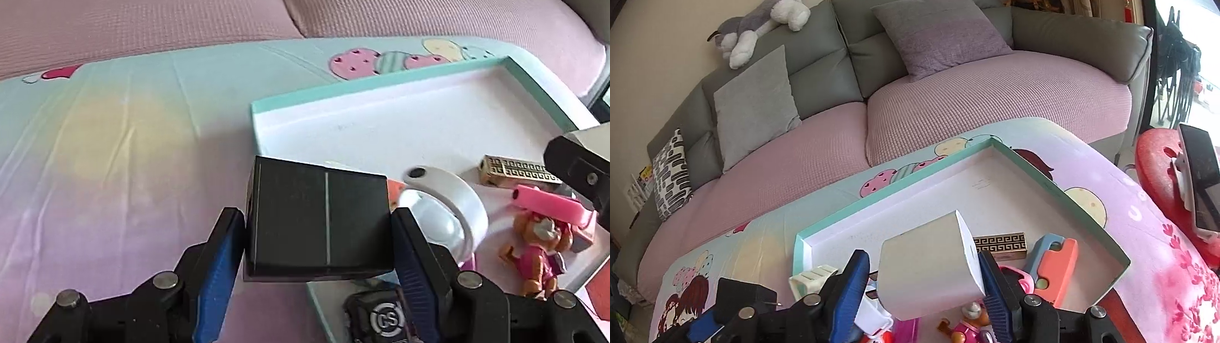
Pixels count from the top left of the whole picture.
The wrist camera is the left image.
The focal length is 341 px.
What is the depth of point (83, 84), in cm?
28.7
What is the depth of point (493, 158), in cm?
24.6
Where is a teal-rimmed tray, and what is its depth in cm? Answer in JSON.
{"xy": [359, 91], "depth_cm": 28.6}
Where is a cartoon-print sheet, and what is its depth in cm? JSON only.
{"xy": [66, 147], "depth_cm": 23.4}
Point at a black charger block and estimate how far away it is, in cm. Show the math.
Position in the image: (318, 224)
Endpoints: (318, 280), (322, 166)
Span in the image = √((322 - 318)² + (280 - 166)²) = 114 px
True span ≈ 3.9 cm
Distance from the camera = focal length × true span / span in the image = 341 × 3.9 / 114 = 11.7 cm
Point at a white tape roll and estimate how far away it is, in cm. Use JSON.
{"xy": [448, 211], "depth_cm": 16.7}
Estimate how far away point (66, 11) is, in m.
0.397
